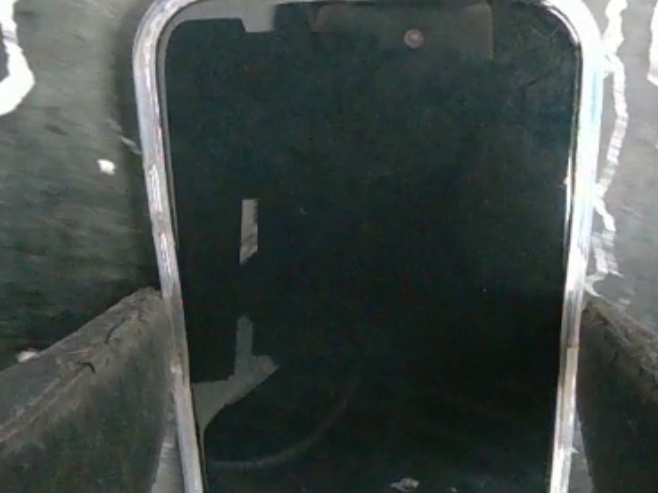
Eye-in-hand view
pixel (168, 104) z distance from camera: 5.4in
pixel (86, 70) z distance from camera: 5.3in
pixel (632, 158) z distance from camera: 6.9in
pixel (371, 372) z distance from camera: 6.4in
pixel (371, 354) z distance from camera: 6.3in
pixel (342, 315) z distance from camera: 6.2in
